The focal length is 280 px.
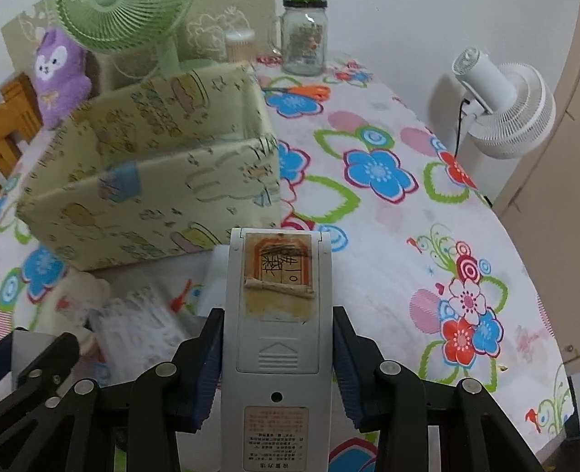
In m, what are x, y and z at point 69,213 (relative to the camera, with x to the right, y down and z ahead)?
(-0.143, -0.016, 0.142)

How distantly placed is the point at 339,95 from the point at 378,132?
0.11 m

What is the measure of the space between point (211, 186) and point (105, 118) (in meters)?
0.19

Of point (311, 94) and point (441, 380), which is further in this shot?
point (311, 94)

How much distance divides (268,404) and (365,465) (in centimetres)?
10.9

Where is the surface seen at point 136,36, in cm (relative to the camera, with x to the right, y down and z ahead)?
(-19.9, -26.8, 26.1)

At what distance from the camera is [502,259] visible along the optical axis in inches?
8.68

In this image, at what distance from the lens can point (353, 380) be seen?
75 millimetres

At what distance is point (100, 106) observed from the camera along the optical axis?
22.1 centimetres

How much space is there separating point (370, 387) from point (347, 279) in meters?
0.14

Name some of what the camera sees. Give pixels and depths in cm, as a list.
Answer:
- storage box [152,186]: 15.0 cm
- grey remote control [278,342]: 10.1 cm
- white fan [502,108]: 47.1 cm

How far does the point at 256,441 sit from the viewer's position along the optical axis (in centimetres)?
8.3

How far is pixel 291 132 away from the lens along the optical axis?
0.32 meters

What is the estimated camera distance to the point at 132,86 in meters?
0.22

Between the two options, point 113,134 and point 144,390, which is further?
point 113,134

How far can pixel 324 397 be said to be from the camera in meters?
0.09

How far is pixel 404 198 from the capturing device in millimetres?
261

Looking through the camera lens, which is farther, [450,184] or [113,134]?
[450,184]
